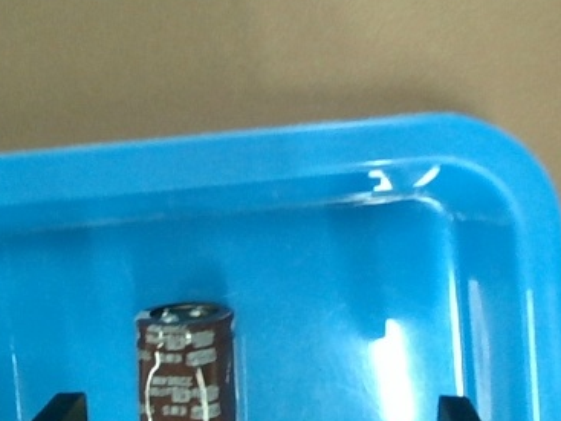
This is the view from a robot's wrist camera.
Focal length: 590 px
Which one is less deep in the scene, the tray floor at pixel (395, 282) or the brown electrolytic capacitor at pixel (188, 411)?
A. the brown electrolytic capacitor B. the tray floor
A
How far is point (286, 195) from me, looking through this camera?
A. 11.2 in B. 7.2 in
B
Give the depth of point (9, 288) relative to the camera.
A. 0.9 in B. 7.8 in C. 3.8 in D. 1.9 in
B
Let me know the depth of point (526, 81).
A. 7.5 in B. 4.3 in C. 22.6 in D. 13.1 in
A
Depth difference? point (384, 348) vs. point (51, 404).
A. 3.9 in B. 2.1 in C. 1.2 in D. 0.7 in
B
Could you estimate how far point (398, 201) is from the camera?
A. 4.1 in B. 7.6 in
B
